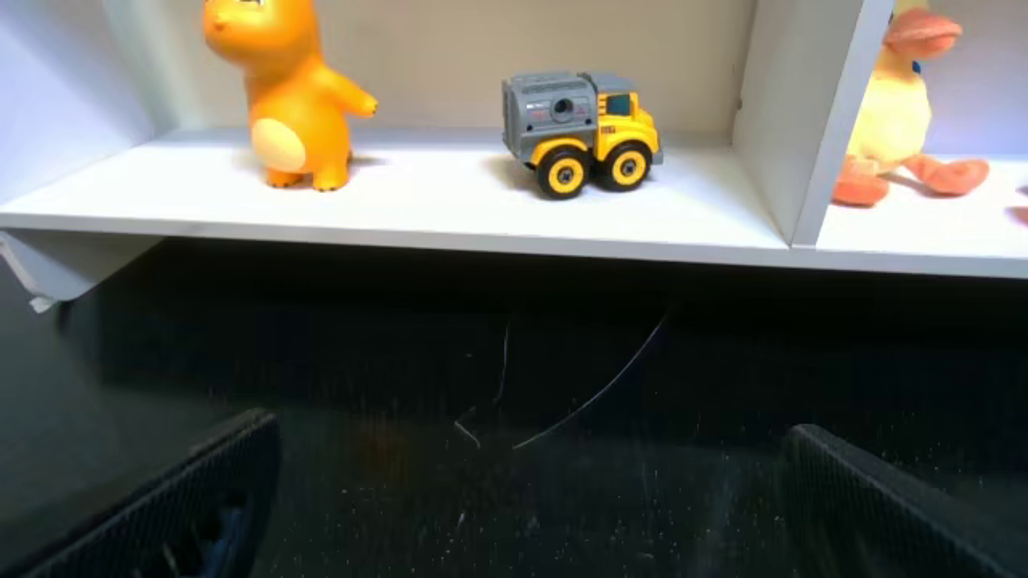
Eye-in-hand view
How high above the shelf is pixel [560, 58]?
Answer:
Roughly 59 mm
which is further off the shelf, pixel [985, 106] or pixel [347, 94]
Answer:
Pixel [347, 94]
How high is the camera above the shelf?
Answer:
Roughly 145 mm
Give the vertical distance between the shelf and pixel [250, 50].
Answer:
Roughly 96 mm
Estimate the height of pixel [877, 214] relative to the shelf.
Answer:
Roughly 0 mm
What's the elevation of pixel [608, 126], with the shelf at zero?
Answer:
Roughly 43 mm
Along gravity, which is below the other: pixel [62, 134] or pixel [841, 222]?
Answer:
Pixel [841, 222]
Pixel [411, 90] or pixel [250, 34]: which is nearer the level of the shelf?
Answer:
Pixel [411, 90]
